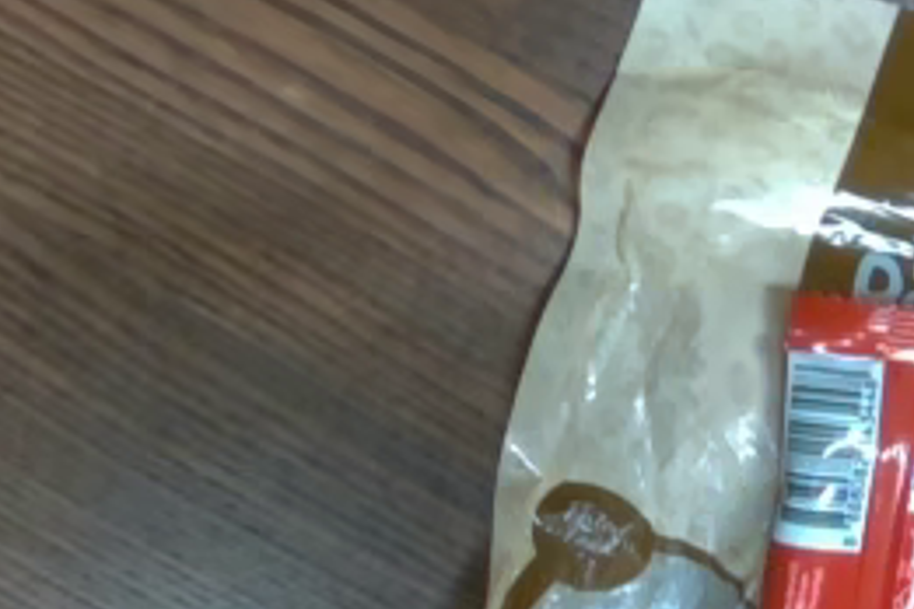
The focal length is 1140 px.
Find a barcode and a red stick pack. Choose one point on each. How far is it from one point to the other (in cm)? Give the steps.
Barcode: pixel (828, 453), depth ≈ 18.9 cm
Red stick pack: pixel (884, 362), depth ≈ 18.6 cm
Offset across the image ≈ 1.7 cm
Depth offset = 18.9 − 18.6 = 0.3 cm
Straight-line distance = √(offset across the image² + depth offset²) = √(1.7² + 0.3²) = 1.7 cm
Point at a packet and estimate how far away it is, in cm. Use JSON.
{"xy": [838, 152], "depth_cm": 19.7}
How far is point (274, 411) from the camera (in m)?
0.228
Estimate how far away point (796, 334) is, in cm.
18.9
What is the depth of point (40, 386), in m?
0.229
